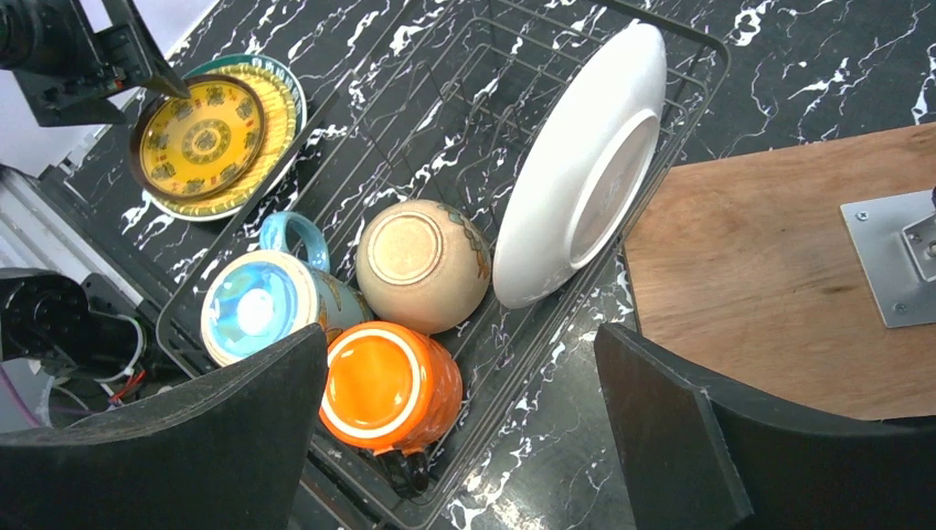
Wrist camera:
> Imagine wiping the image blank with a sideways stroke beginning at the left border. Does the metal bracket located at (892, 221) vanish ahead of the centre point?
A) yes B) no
B
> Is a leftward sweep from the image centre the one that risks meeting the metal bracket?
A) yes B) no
B
